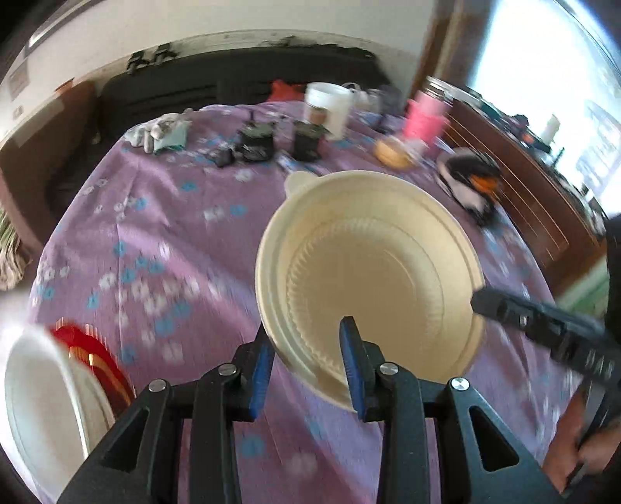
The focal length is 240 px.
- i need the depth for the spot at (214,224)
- The spot at (214,224) lies at roughly 10.9 inches from the camera.
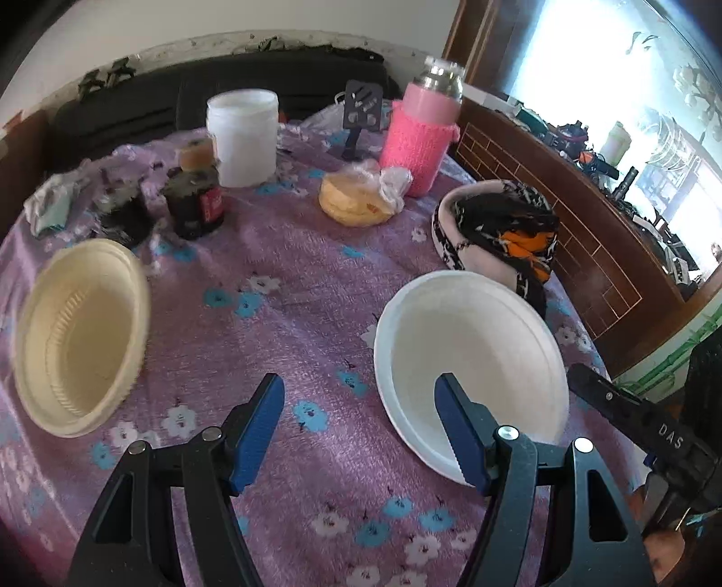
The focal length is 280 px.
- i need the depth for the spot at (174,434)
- The spot at (174,434) lies at roughly 5.4 inches from the camera.
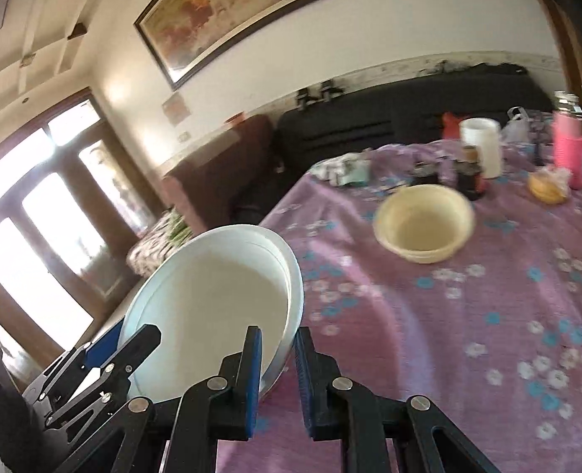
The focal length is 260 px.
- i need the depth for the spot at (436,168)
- The spot at (436,168) lies at roughly 16.2 inches from the camera.
